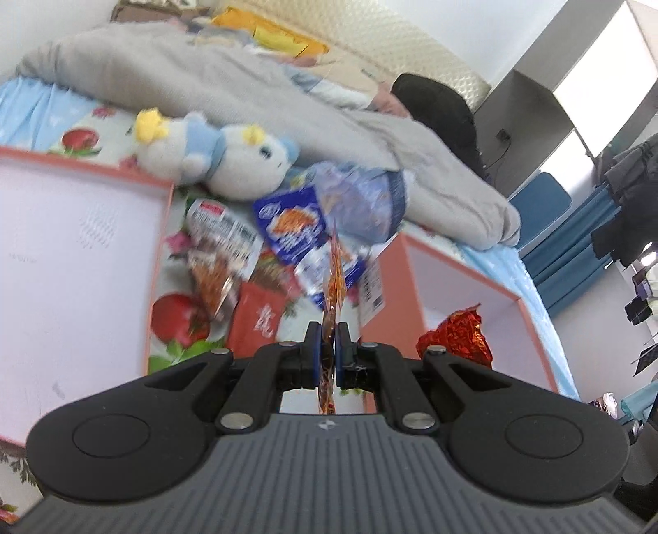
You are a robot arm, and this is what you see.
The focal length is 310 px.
### How much distance lies between the surface at (x=278, y=310) and the surface at (x=406, y=396), point to point? Tell me briefly.
roughly 304 mm

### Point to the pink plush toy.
This photo doesn't show any pink plush toy.

### Hey, which is nearer the camera, the surface at (x=485, y=196) or the fruit-print cloth seen at (x=176, y=311)? Reply in plain English.
The fruit-print cloth seen at (x=176, y=311), by the look of it.

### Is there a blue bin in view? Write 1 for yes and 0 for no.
0

### Find a plush toy. Give the pixel, then the depth in millimeters.
(x=230, y=160), 392 mm

